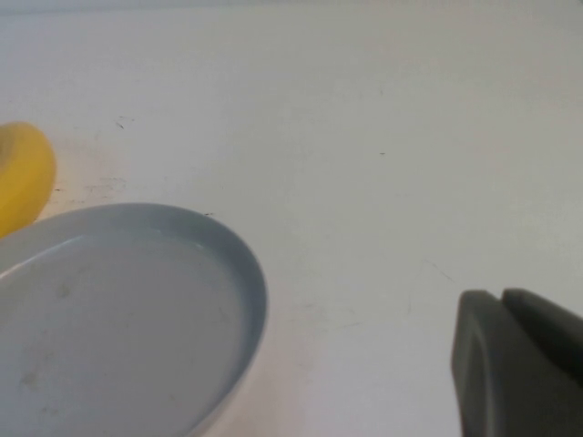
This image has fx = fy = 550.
### How much distance separates the camera from the spot at pixel (349,384)? Reply in plain English.
The range from the camera to the spot at pixel (349,384) is 25.9 cm.

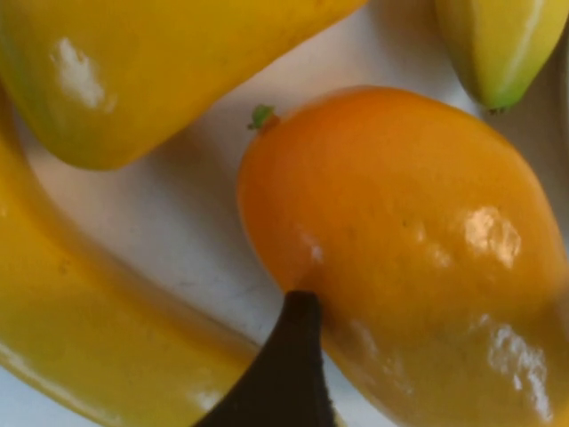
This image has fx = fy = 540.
### How much distance separates the camera from the spot at pixel (457,263)? Reply in plain English.
The range from the camera to the spot at pixel (457,263) is 10.4 cm.

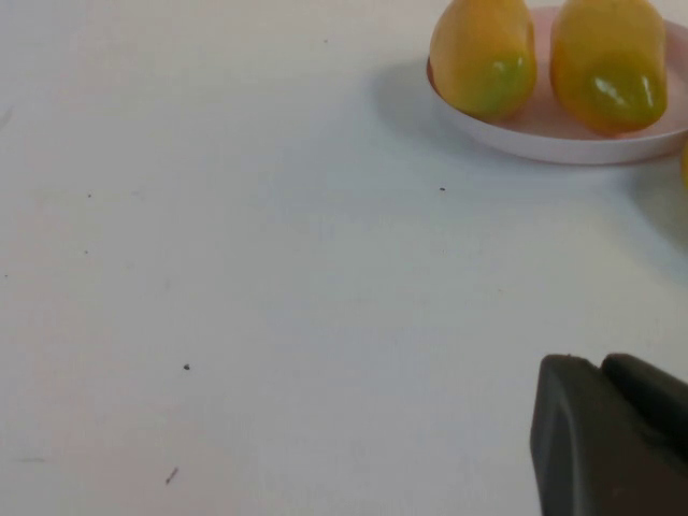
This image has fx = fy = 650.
### How much distance separates the camera from the spot at pixel (558,466)? Reply in plain English.
The range from the camera to the spot at pixel (558,466) is 9.9 cm.

